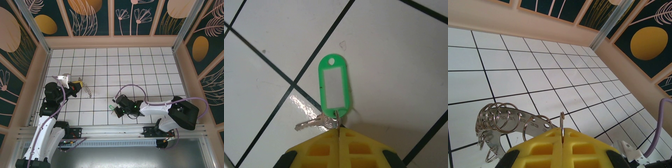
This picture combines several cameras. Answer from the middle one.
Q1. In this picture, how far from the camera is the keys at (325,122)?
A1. about 10.7 cm

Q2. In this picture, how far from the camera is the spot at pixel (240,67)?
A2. about 13.5 cm

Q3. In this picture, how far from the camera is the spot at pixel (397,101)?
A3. about 9.4 cm

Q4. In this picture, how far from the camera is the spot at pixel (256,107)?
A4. about 12.7 cm

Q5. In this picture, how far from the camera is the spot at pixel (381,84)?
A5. about 9.7 cm

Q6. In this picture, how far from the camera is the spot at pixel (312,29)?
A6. about 11.5 cm

